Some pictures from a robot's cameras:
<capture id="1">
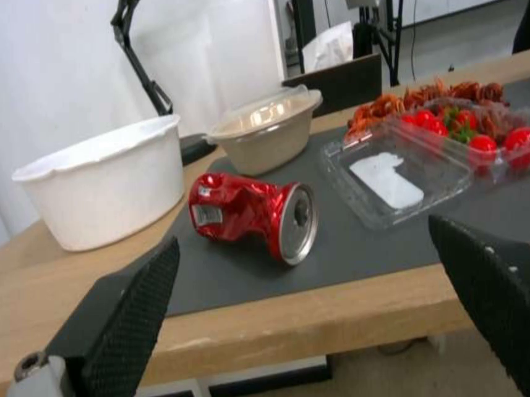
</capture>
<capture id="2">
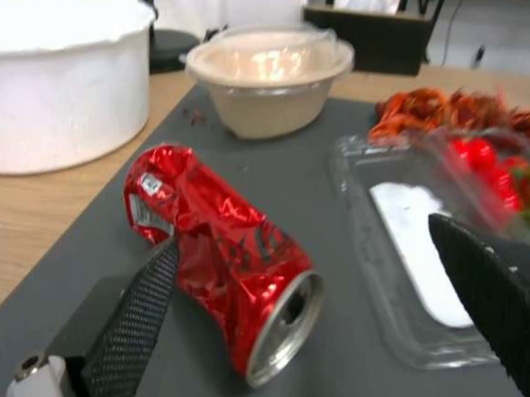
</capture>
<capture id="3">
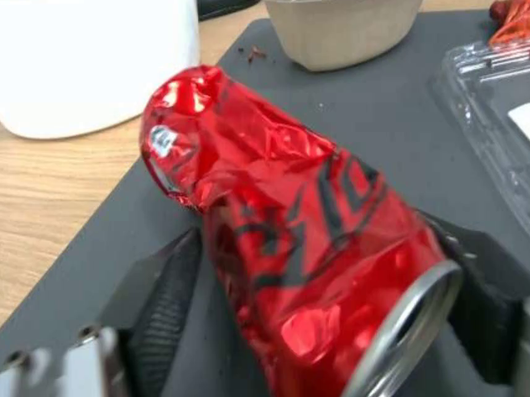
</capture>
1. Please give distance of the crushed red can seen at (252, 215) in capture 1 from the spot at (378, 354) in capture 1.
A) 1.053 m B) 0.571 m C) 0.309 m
A)
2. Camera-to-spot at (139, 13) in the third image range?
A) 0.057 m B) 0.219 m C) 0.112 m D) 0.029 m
B)
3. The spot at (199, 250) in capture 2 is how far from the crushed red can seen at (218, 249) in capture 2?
0.016 m
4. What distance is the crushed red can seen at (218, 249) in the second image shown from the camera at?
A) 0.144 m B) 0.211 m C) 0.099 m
A)
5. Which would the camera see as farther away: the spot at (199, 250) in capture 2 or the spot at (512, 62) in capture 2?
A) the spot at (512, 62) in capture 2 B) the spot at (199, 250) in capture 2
A)
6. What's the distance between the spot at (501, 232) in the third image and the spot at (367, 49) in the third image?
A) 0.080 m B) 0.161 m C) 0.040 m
B)
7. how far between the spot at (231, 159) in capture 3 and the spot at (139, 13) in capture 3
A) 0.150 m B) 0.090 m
A)
